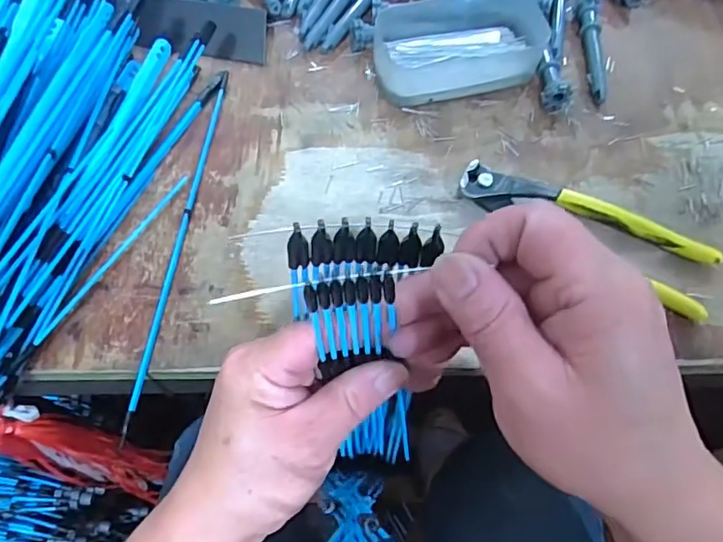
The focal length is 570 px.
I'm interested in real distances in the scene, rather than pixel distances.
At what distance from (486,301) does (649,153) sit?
0.300m

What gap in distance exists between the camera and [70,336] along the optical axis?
0.326 m

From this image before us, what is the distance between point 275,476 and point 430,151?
0.258 meters

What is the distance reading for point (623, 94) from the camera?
0.443m

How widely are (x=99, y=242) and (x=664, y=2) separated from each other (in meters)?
0.489

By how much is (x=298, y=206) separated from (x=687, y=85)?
1.042ft

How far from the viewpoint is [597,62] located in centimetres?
44.3

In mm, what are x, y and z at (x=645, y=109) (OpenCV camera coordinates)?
(212, -121, 439)

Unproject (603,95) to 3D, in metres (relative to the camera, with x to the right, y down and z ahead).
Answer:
(0.178, -0.129, 0.429)

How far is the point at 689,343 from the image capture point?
1.140ft

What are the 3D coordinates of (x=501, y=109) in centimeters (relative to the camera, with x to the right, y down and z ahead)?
(10.3, -11.8, 42.6)

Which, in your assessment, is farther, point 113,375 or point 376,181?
point 376,181

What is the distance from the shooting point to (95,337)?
326 mm

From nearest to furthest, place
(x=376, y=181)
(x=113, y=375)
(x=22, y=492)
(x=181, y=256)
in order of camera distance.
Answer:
(x=113, y=375) < (x=181, y=256) < (x=376, y=181) < (x=22, y=492)

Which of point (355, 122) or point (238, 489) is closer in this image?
point (238, 489)

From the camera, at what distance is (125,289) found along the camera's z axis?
0.342 metres

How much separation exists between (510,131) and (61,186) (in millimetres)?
302

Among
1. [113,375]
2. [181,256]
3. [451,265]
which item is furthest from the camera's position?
[181,256]

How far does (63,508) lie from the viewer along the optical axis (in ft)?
1.993

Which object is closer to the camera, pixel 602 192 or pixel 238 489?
pixel 238 489

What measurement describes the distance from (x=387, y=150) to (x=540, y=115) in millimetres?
120

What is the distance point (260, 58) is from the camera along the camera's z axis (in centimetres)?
43.2

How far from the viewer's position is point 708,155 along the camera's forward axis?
423 mm
